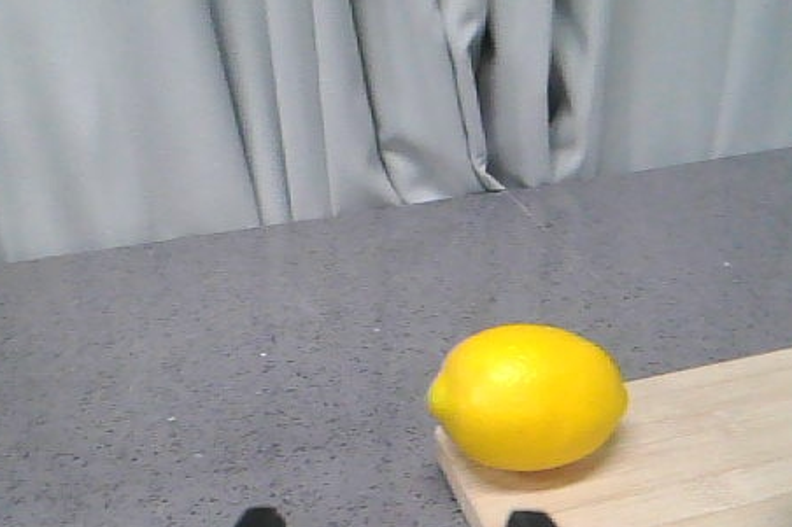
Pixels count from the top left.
Could you tell me whether the lemon would fit into a gap 4 cm wide? Answer: no
